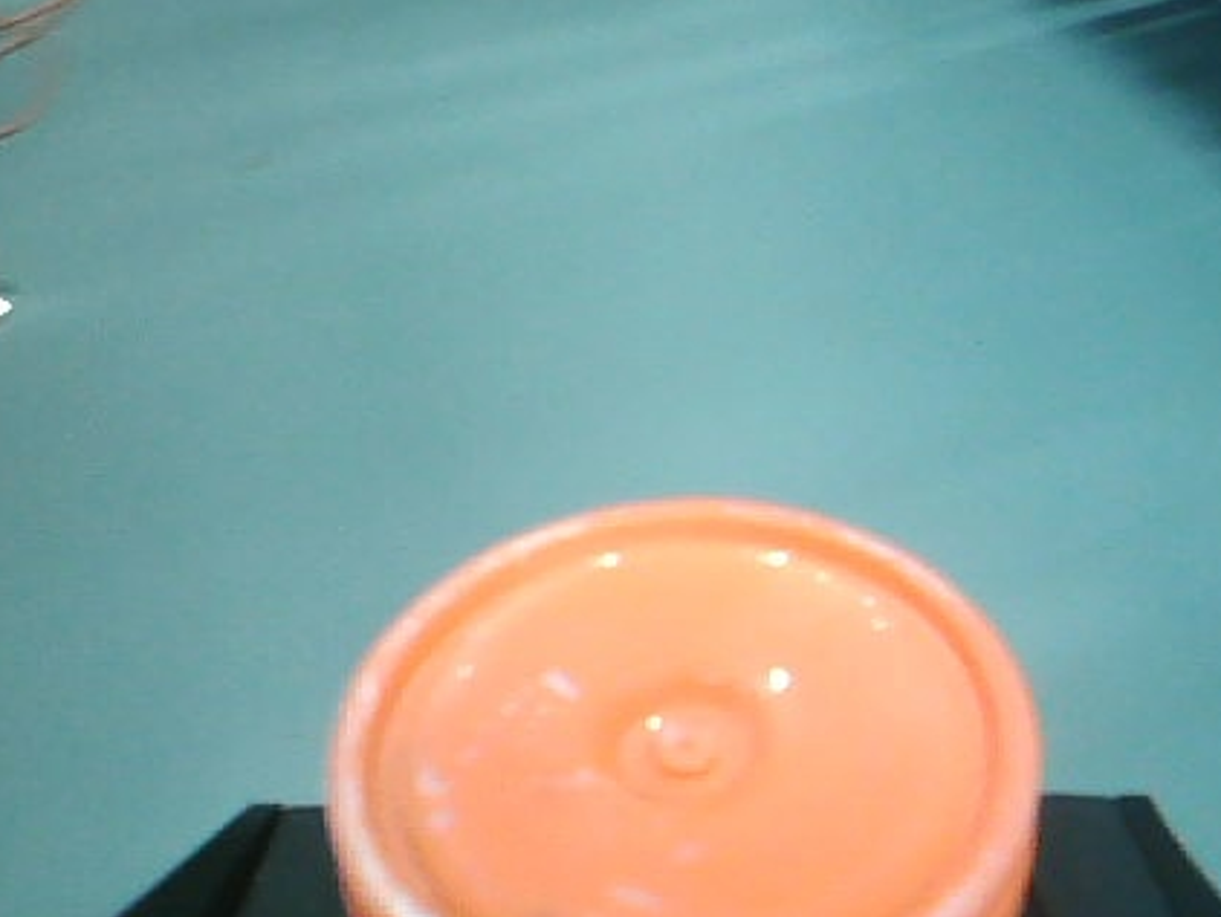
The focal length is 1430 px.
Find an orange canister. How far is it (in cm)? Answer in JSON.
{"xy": [687, 773], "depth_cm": 10.1}
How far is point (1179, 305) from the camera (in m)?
1.759
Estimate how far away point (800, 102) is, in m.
2.026
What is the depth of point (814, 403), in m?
1.638
